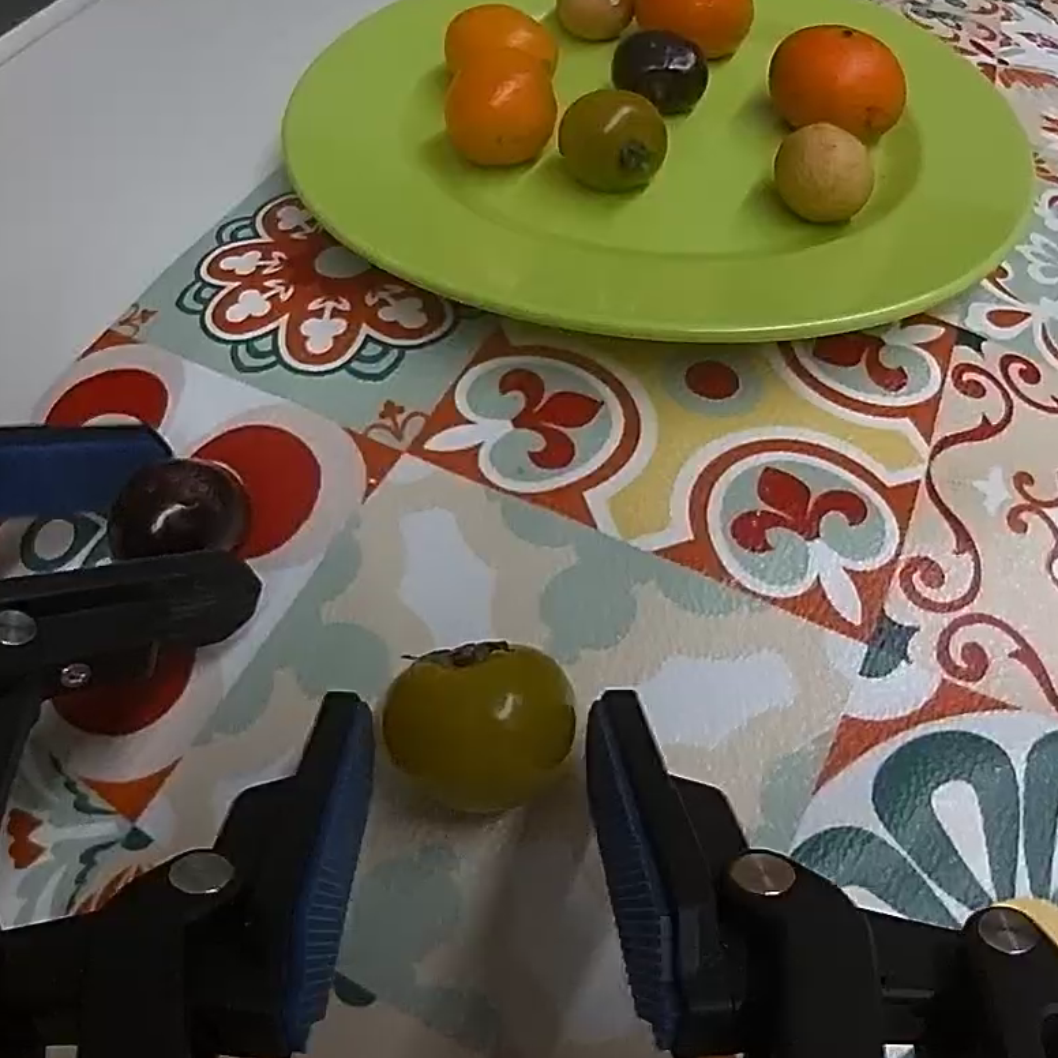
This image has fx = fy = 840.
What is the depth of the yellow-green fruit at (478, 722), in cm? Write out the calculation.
Real size ≈ 2.5 cm
Edge pixels: (463, 647), (496, 811)
Size in pixels = √((496 − 463)² + (811 − 647)²) = 167 px
Distance from the camera = focal length × real size / size in pixels = 840 × 2.5 / 167 = 12.6 cm
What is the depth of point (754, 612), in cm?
14.4
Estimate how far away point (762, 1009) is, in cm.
6.2
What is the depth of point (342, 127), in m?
0.223
